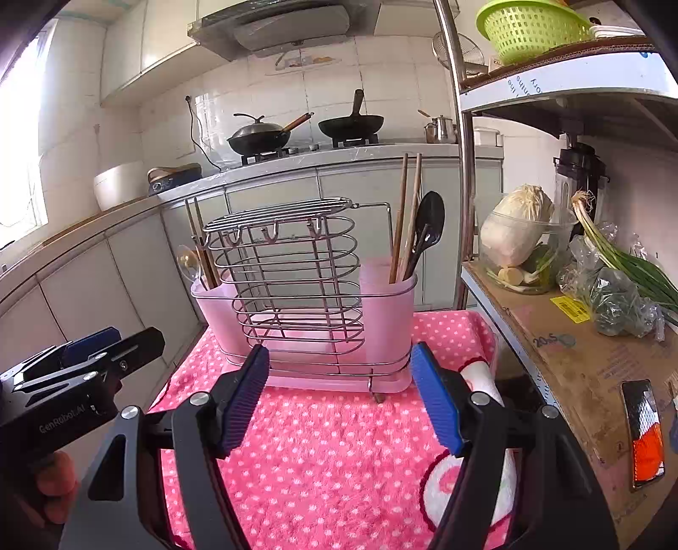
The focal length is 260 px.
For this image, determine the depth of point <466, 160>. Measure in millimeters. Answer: ~479 mm.
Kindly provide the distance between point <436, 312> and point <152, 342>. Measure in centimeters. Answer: ~42.0 cm.
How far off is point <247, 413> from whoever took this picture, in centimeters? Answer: ~8.3 cm.
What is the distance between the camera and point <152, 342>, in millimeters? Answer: ~124 mm.
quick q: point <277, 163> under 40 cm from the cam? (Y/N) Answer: N.
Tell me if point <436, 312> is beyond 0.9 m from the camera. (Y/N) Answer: N.
